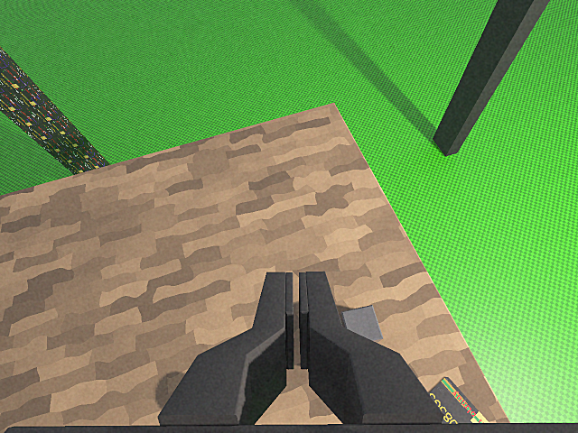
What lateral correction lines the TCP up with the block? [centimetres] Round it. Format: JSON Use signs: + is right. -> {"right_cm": 7}
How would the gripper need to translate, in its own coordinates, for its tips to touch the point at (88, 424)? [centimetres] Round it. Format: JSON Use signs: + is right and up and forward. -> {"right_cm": -21, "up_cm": -26, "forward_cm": 12}
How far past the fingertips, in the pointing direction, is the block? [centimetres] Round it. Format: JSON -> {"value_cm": 16}
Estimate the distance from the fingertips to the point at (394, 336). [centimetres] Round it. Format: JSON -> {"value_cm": 28}
